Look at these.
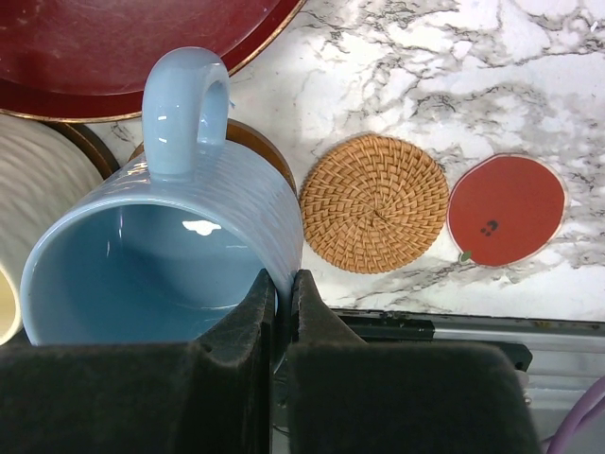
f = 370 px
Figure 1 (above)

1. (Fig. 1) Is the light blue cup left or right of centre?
left
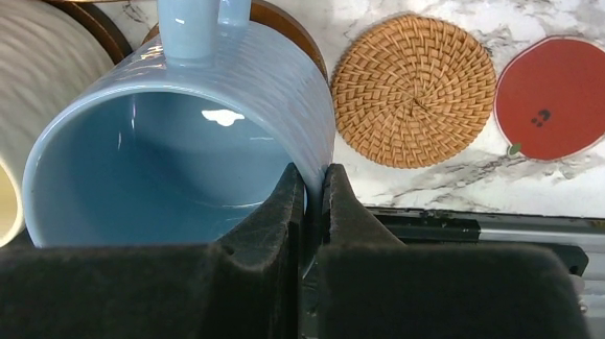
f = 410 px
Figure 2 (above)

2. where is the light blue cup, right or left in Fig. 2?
left
